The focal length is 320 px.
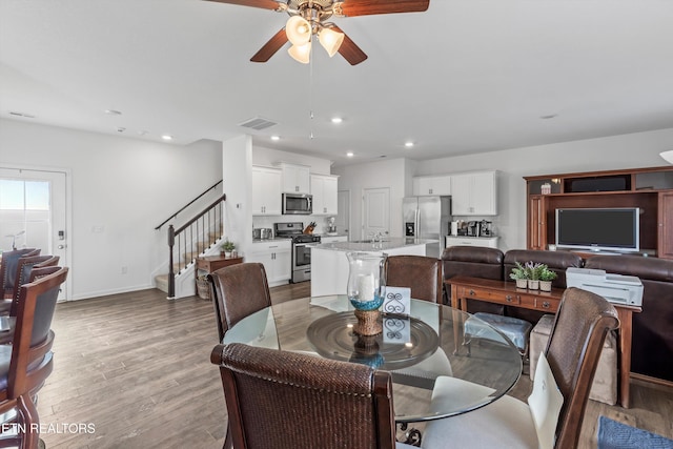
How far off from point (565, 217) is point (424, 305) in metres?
4.72

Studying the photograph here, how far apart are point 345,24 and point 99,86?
263 centimetres

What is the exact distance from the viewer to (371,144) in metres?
5.84

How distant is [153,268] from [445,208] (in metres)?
5.87

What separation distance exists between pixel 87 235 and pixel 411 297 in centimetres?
531

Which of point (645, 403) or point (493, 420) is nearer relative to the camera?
point (493, 420)

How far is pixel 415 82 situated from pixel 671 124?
14.2 ft

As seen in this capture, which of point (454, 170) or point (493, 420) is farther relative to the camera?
point (454, 170)

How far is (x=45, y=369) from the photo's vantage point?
1526 mm

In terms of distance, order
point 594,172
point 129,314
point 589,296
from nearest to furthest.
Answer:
point 589,296 → point 129,314 → point 594,172

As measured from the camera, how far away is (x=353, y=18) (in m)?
2.10

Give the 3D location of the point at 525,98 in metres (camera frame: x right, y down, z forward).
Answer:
(2.08, -1.39, 3.52)

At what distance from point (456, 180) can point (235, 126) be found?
14.9 feet

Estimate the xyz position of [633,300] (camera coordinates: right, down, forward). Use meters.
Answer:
(2.03, 0.52, 2.18)

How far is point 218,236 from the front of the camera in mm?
6398

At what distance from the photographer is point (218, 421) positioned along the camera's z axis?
6.78 ft

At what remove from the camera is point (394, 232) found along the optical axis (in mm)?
7508

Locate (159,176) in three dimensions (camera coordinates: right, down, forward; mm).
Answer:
(-3250, -887, 5852)

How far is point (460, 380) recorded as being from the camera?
1424mm

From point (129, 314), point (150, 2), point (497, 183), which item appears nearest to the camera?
point (150, 2)

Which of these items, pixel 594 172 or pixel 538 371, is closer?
pixel 538 371

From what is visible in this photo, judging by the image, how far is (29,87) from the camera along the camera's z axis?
334 centimetres

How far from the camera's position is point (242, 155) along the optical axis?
5.22m
